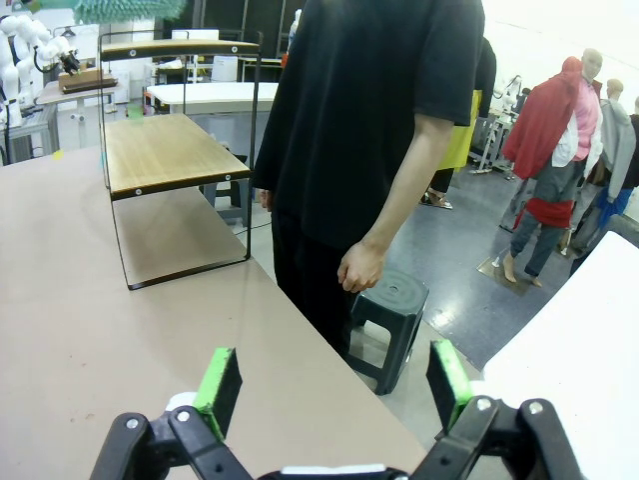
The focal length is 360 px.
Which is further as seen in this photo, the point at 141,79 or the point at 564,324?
the point at 141,79

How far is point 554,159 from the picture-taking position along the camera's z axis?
1.813m

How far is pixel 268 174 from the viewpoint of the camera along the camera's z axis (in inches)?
31.95

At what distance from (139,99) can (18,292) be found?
6230mm

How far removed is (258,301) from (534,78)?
220.63 inches

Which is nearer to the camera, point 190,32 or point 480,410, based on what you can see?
point 480,410

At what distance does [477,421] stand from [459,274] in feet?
7.752

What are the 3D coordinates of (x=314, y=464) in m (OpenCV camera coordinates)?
(-0.006, 0.217, 0.322)

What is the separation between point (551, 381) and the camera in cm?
44.9

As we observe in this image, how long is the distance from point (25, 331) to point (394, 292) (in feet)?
3.808

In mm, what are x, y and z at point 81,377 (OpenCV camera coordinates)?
(-289, 153, 349)

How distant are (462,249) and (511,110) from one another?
2838 mm

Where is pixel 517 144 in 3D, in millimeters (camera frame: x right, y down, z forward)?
(1270, -680, 1991)

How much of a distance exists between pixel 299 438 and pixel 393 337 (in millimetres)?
973

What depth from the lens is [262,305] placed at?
51.4 centimetres

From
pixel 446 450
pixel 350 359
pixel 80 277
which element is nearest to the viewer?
pixel 446 450

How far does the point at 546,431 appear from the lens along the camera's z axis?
0.249ft

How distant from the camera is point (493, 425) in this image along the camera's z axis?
8.8cm

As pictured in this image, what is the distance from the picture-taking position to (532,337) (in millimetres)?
532

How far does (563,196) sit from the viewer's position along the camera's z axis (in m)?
1.890

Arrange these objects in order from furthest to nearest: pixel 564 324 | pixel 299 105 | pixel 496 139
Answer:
pixel 496 139, pixel 299 105, pixel 564 324

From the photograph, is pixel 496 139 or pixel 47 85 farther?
pixel 496 139

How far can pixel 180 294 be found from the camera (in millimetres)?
504
